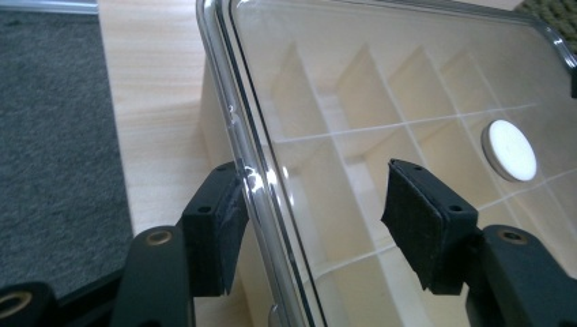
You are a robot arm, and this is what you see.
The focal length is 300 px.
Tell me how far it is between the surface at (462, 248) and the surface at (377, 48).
0.169 meters
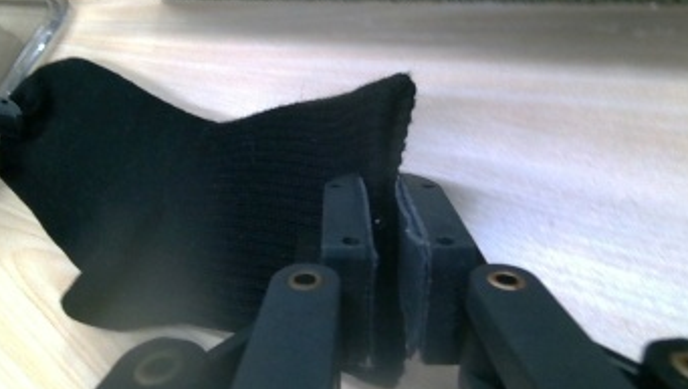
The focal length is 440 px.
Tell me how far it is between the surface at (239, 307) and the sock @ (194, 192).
0.058 meters
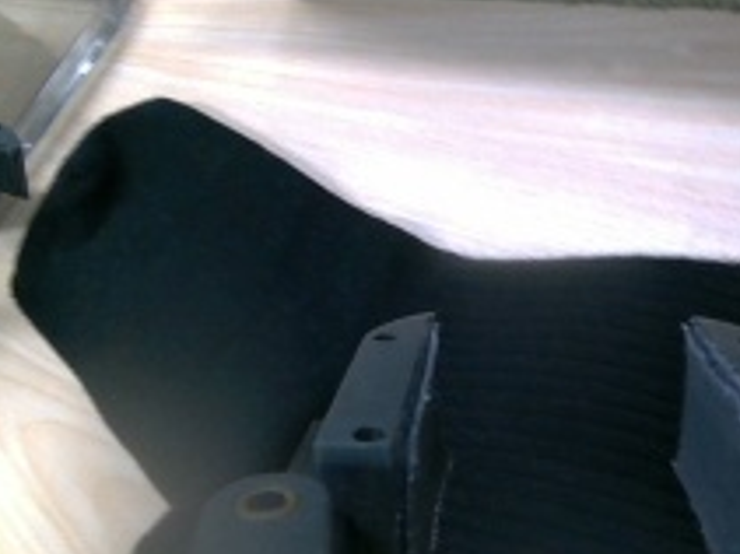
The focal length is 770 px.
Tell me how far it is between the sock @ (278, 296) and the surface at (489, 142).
0.062 meters
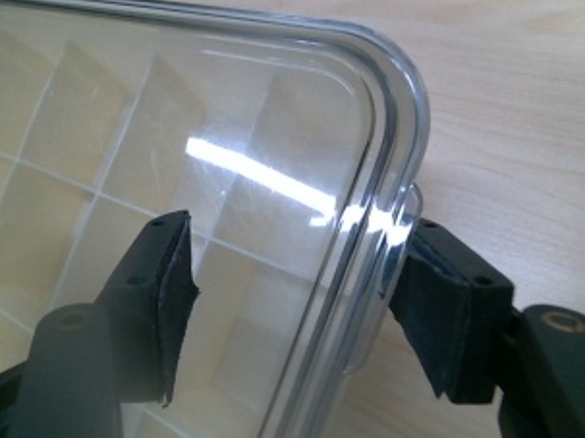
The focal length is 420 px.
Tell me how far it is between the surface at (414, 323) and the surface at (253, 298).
0.102 meters
